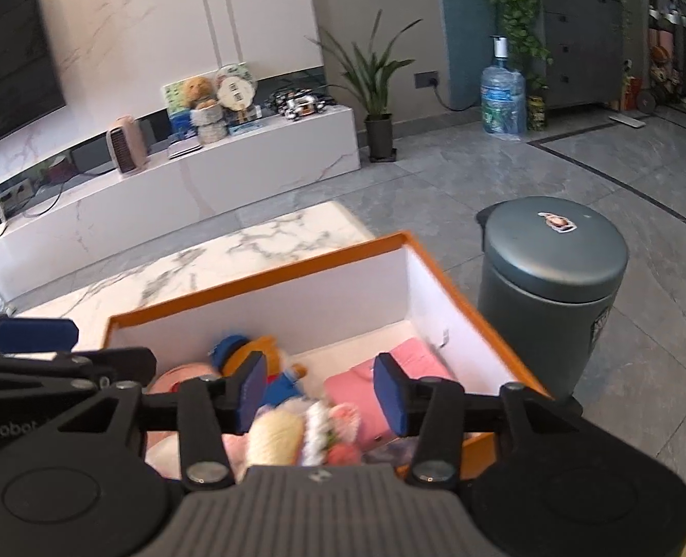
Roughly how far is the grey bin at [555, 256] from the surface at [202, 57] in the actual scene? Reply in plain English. Taking depth into account, the grey bin at [555, 256] and the surface at [202, 57] are 1631 millimetres apart.
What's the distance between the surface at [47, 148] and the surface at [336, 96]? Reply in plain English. The 3D distance between the surface at [47, 148] and the surface at [336, 96] comes to 1448 millimetres.
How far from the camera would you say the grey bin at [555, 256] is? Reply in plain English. The range from the camera to the grey bin at [555, 256] is 481 millimetres.
